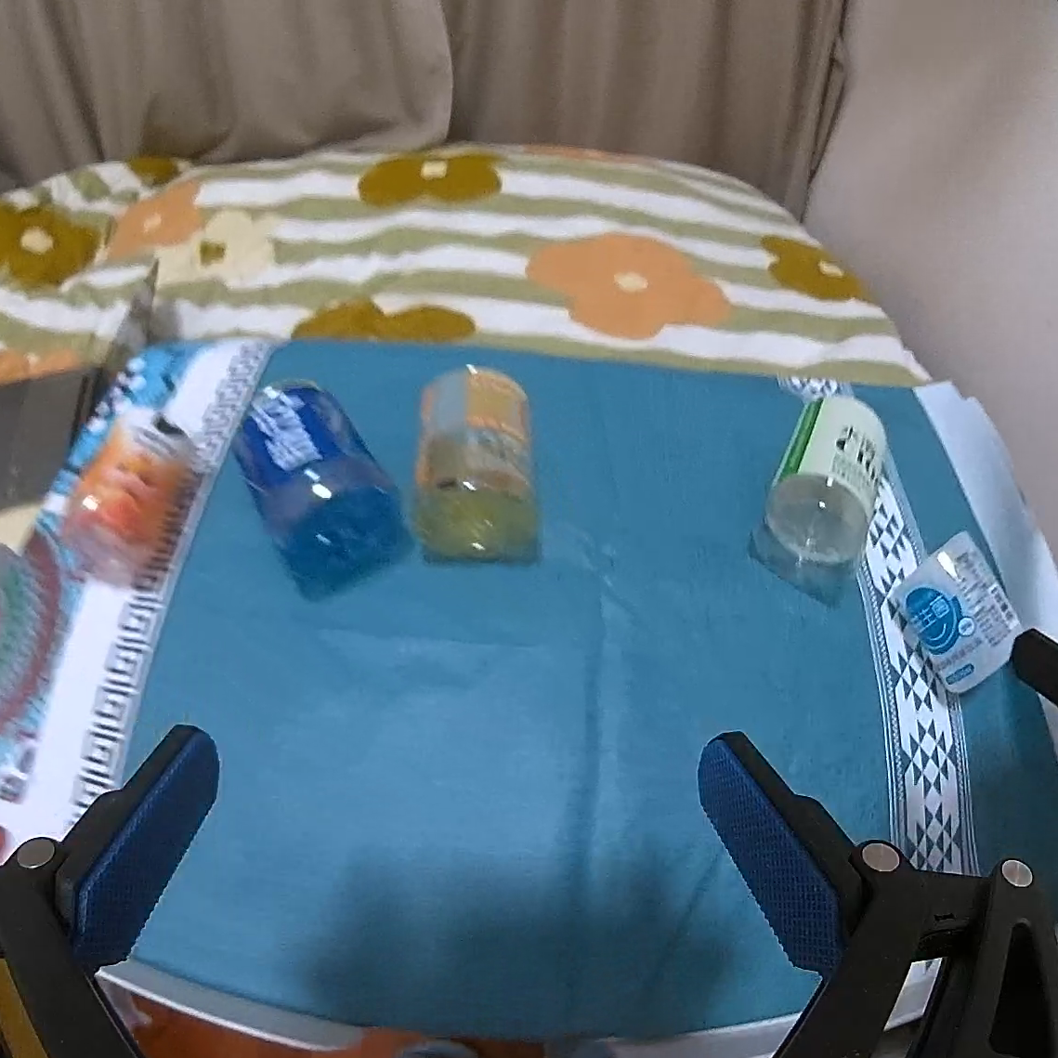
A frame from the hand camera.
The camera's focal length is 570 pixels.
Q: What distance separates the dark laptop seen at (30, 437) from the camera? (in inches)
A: 23.7in
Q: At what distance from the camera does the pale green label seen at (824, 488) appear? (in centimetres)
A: 24.5cm
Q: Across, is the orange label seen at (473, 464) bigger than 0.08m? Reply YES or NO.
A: NO
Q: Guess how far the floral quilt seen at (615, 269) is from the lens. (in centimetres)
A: 73.5cm
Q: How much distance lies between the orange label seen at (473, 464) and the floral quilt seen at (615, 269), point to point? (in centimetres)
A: 66.2cm
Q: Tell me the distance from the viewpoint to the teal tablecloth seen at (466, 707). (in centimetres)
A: 25.4cm
